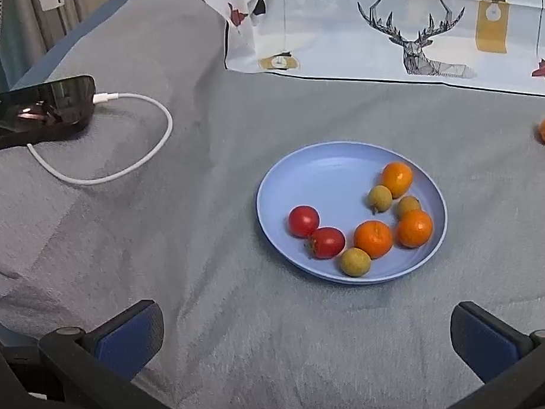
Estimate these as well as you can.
Q: A hand reaching in from which edge of the photo is less likely to knock the black phone, right or left?
A: right
Q: Would the black phone mostly fit inside a crop of the image's right half?
A: no
